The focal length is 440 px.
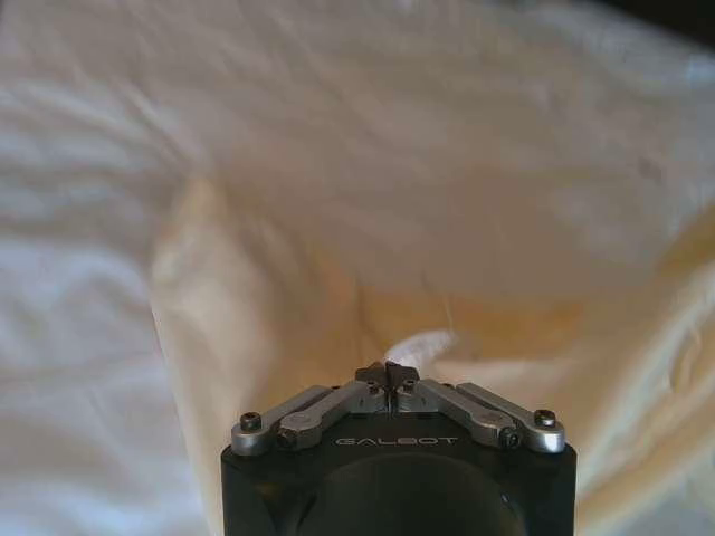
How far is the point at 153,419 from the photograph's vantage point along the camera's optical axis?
0.981ft

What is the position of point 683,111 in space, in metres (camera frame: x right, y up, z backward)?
(0.670, 0.337, -0.903)

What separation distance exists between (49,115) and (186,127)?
5.84 inches

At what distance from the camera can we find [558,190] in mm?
674

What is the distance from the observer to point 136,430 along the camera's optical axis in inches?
11.49

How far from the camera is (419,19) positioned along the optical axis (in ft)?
4.36

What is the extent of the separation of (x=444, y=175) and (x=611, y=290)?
26.8cm

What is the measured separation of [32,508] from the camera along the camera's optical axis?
0.26 metres

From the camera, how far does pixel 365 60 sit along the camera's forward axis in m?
0.92

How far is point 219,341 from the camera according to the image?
33.5cm

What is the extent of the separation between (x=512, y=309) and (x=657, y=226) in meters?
0.35

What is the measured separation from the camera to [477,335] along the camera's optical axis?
1.388ft

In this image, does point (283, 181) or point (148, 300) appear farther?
point (283, 181)

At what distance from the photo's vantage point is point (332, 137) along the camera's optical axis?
63.6cm

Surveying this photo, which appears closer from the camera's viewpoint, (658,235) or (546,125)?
(658,235)

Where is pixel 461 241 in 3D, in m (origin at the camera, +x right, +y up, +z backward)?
(0.124, 0.039, -0.532)

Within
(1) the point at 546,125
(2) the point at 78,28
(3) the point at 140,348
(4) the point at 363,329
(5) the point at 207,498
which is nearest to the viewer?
(5) the point at 207,498

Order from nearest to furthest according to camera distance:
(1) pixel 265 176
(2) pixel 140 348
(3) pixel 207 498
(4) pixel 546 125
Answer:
1. (3) pixel 207 498
2. (2) pixel 140 348
3. (1) pixel 265 176
4. (4) pixel 546 125

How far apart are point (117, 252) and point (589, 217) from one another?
60.3cm

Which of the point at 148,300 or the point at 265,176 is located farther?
the point at 265,176

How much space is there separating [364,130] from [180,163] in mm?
291

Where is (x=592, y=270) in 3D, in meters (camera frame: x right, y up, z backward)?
(0.291, 0.004, -0.547)

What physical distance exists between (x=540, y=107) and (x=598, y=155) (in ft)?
0.62
